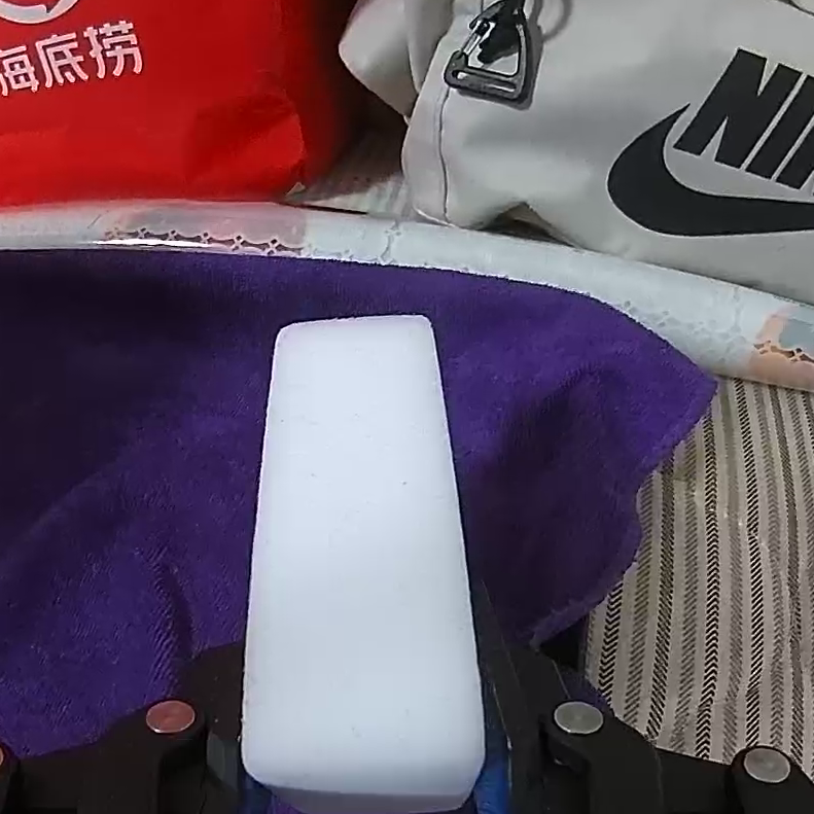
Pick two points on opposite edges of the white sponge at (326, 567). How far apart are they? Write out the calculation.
Real span ≈ 3.2 cm
Edges: (251, 570), (466, 562)
Apparent span = √((466 - 251)² + (570 - 562)²) = 215 px
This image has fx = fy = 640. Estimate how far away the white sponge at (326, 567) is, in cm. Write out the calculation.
Depth = focal length · real span / apparent span = 640 · 3.2 / 215 = 9.5 cm
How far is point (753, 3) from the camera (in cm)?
14.3
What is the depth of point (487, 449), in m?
0.174
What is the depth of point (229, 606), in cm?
16.6
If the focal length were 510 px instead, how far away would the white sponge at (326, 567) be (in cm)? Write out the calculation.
Depth = focal length · real span / apparent span = 510 · 3.2 / 215 = 7.6 cm
